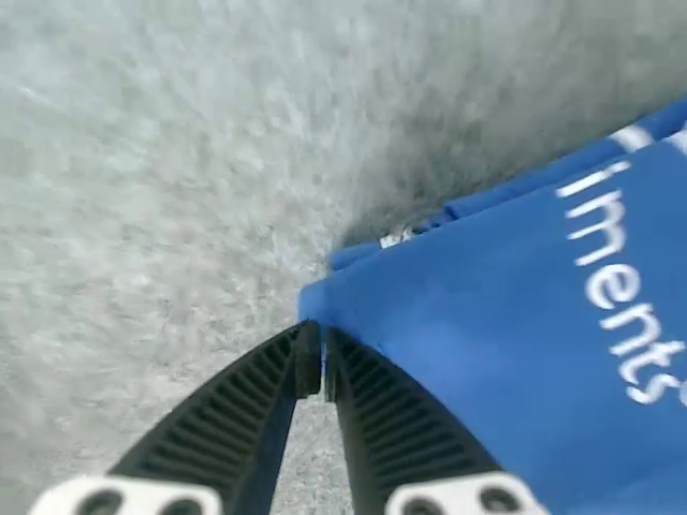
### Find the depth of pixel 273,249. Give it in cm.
15.8

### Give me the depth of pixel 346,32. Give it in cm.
14.0

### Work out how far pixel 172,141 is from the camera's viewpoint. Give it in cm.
14.9

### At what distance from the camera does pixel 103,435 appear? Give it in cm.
17.9

